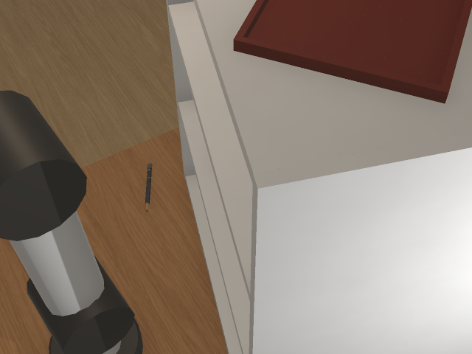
Of the pencil at 148,186 and the spot at 207,96, the camera is closer to the spot at 207,96.
Of the spot at 428,301 and the spot at 186,144, the one nearer the lens is the spot at 428,301.
Between the spot at 93,115 and the spot at 81,350, the more distant from the lens is the spot at 93,115.
